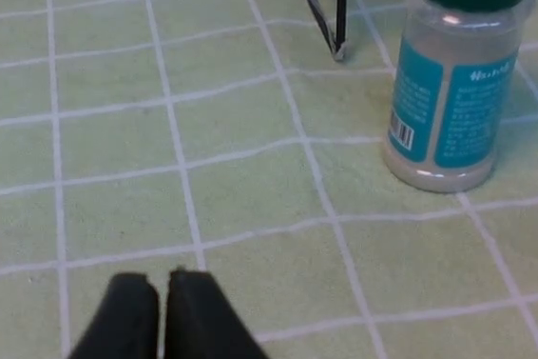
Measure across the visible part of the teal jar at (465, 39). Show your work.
Actual size ≈ 3.5 cm
Edge pixels: (404, 24), (517, 53)
Size in the image = √((517 - 404)² + (53 - 24)²) = 117 px
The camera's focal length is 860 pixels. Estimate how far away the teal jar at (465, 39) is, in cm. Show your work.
Distance = focal length · actual size / size in the image = 860 · 3.5 / 117 = 25.7 cm
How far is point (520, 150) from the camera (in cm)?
31.9
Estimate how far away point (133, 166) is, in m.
0.331
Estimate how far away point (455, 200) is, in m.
0.304
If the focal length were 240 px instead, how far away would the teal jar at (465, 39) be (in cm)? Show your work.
Distance = focal length · actual size / size in the image = 240 · 3.5 / 117 = 7.2 cm
